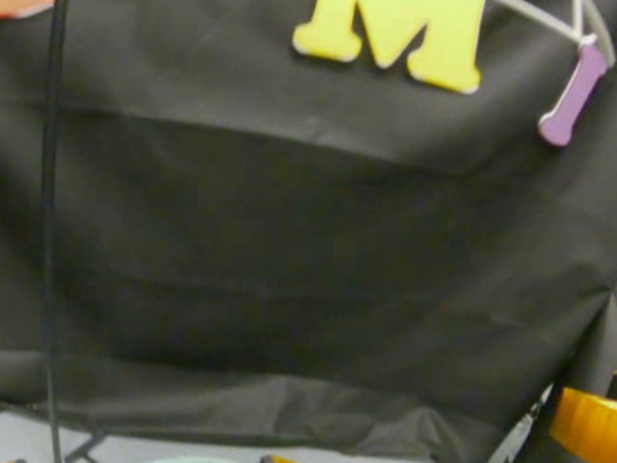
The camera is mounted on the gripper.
(1) Estimate the camera's range to pixel (20, 412).
Solution: 88.7 centimetres
(2) Need to know if pixel (280, 7) is further from the camera than pixel (479, 278). Reply YES or NO.
Solution: NO
(3) Does pixel (389, 435) lie beyond 60 centimetres of the camera? Reply YES or NO.
Solution: YES
(4) What's the depth of pixel (413, 33) in this frame?
Solution: 67.7 centimetres
(5) How far is pixel (344, 412) from where the picture was taken?
Solution: 106.5 centimetres
(6) please estimate depth for pixel (75, 347)
Solution: 87.1 centimetres
(7) Please give distance of pixel (280, 7) from pixel (413, 33).
Solution: 22.0 centimetres
